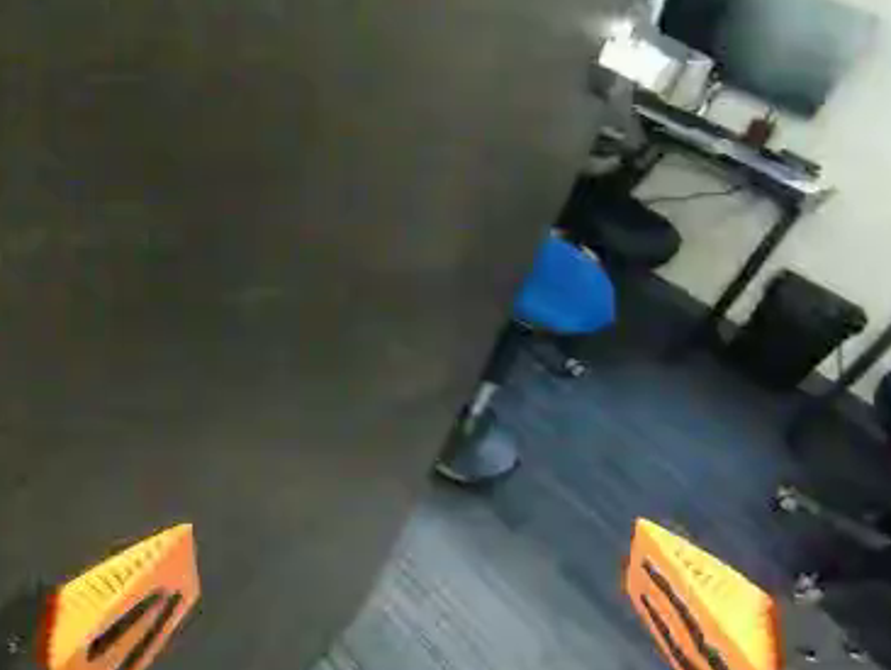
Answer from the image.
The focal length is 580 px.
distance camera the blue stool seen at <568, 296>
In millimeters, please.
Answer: 1180 millimeters
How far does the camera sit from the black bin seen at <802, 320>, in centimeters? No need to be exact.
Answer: 227 centimeters
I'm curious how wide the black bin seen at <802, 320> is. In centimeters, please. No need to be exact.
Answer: 32 centimeters
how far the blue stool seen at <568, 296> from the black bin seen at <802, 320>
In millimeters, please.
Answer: 1654 millimeters
